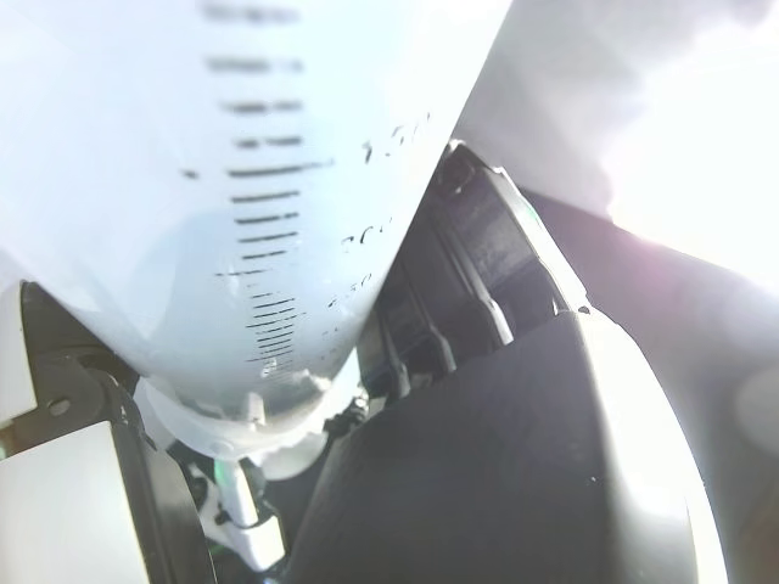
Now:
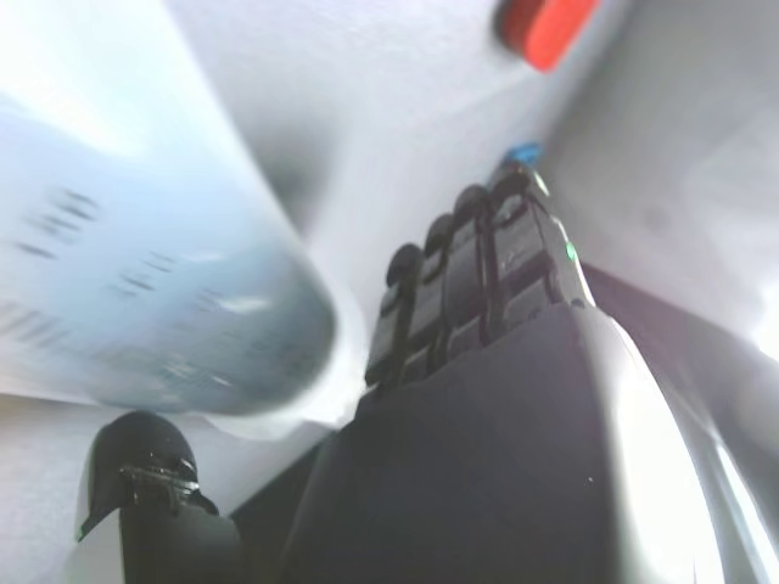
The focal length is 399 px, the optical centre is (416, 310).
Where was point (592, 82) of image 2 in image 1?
out of view
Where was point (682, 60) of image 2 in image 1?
out of view
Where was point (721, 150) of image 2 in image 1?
[539, 25]
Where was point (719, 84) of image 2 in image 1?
out of view
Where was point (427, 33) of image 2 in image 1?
out of view
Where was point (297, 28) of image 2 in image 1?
out of view
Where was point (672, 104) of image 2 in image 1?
out of view
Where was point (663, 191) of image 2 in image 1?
[504, 80]
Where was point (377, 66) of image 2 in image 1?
out of view
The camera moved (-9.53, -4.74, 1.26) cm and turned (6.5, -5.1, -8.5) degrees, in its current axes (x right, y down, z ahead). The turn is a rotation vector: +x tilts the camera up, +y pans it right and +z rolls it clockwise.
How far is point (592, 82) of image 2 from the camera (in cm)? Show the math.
In image 1: out of view, so can't triangulate
Depth by eye ≈ 33.7 cm
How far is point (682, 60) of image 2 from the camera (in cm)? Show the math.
In image 1: out of view, so can't triangulate
Depth by eye ≈ 31.9 cm
